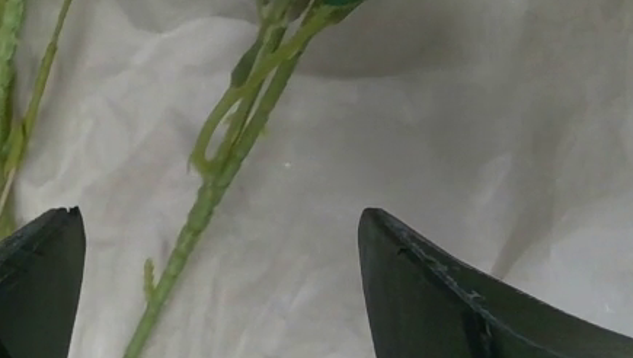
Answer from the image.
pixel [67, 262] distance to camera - 5.1 inches
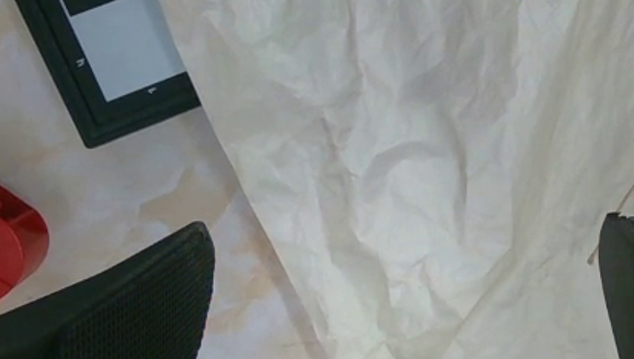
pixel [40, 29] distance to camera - 10.9 inches
